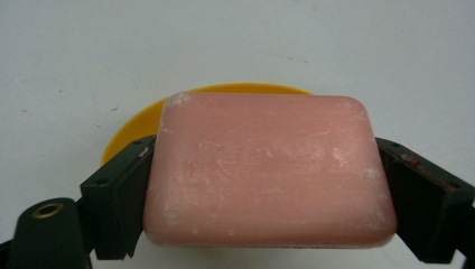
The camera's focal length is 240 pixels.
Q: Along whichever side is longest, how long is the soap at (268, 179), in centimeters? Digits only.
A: 7
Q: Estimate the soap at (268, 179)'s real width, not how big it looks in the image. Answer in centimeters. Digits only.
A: 5
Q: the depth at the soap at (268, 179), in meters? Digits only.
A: 0.07
